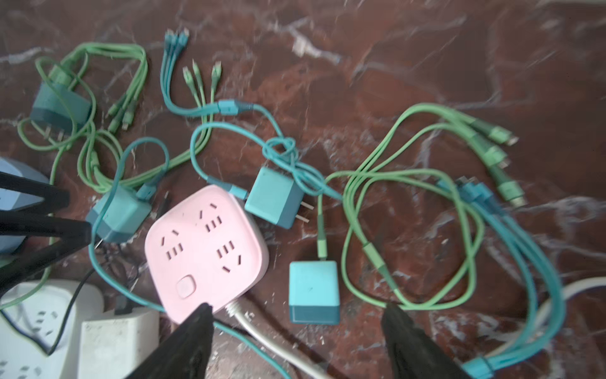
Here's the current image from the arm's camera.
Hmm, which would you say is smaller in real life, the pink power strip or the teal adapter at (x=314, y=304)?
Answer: teal adapter
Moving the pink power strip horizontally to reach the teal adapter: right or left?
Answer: right
